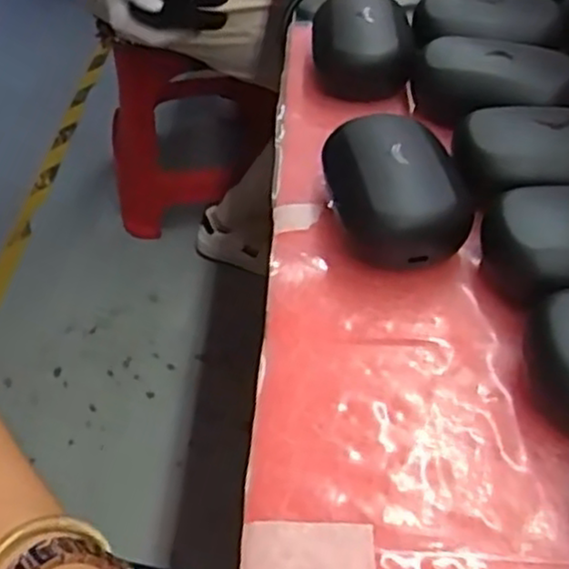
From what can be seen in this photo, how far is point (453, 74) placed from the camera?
14.89 inches

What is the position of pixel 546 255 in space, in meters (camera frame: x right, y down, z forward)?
(0.103, -0.012, 0.290)

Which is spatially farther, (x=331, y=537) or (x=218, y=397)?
(x=218, y=397)

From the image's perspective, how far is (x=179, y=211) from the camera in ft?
4.325

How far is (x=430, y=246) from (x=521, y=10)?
18.9 centimetres

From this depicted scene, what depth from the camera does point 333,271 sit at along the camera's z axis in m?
0.328

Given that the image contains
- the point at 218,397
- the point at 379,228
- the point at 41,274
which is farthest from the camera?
the point at 41,274

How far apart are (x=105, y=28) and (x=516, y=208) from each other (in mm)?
948

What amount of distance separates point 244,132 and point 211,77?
0.464ft

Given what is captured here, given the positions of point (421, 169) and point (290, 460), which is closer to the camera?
point (290, 460)

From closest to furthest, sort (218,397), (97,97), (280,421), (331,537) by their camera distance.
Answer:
(331,537)
(280,421)
(218,397)
(97,97)

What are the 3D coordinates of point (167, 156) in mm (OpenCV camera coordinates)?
(-274, -300, 1680)

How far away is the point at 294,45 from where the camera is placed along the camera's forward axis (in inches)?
18.34

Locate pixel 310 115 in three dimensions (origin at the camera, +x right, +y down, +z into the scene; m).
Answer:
(0.015, -0.097, 0.411)

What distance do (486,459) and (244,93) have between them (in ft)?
4.406

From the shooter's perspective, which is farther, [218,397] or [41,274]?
[41,274]

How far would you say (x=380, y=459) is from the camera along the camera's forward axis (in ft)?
0.871

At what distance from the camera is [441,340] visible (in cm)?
29.9

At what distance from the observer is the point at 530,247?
291 mm

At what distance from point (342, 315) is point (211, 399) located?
869 millimetres

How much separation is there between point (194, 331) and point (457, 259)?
91.2 cm

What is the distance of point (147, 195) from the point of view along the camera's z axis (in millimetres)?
1334

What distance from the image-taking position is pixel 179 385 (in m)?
1.165
